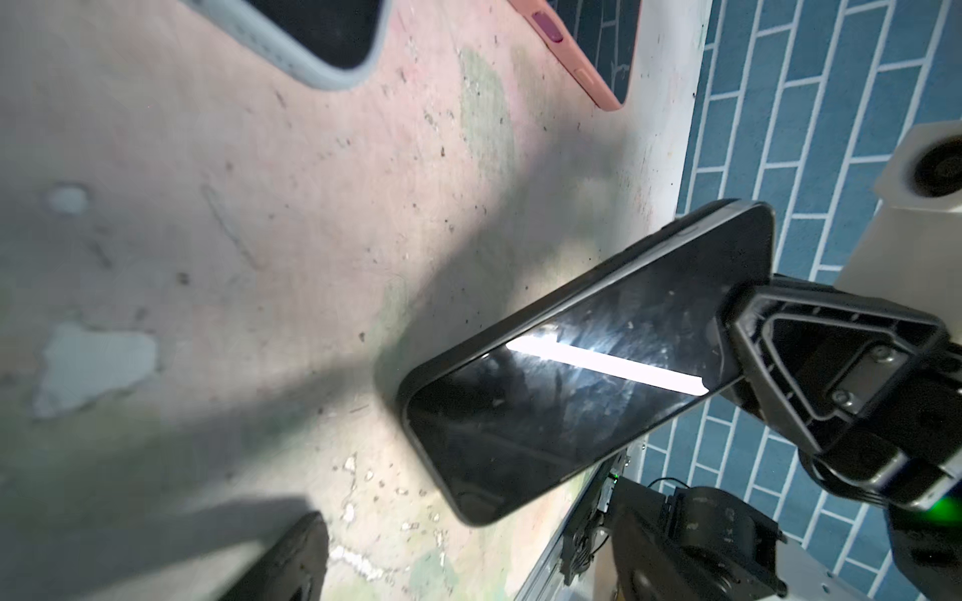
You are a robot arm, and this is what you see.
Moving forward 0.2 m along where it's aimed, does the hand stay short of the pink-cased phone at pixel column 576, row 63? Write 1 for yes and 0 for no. 0
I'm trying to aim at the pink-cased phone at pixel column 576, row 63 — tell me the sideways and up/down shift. 0.052 m right, then 0.120 m up
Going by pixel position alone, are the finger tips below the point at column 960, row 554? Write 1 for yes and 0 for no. 0
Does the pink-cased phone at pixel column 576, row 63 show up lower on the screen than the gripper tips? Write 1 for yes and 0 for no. 0
